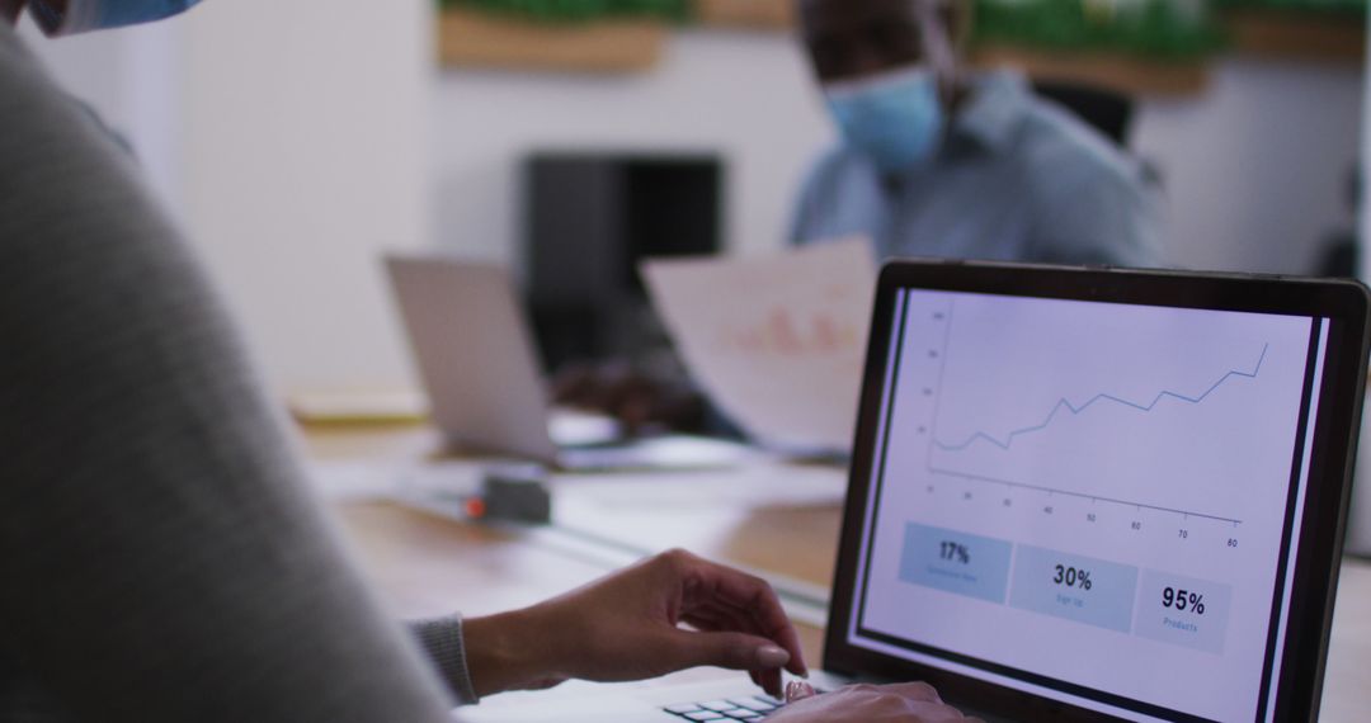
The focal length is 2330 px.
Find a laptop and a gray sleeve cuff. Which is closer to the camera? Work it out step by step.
Laptop: pixel (512, 376), depth ~ 237.3 cm
Gray sleeve cuff: pixel (447, 653), depth ~ 155.2 cm
Compare the depths: 155.2 < 237.3
Closer to the camera: gray sleeve cuff
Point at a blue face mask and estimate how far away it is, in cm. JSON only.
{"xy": [890, 117], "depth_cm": 278.5}
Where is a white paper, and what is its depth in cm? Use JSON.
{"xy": [774, 338], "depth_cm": 229.4}
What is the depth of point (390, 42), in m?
3.585
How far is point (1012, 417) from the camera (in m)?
1.539
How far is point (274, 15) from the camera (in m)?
3.477
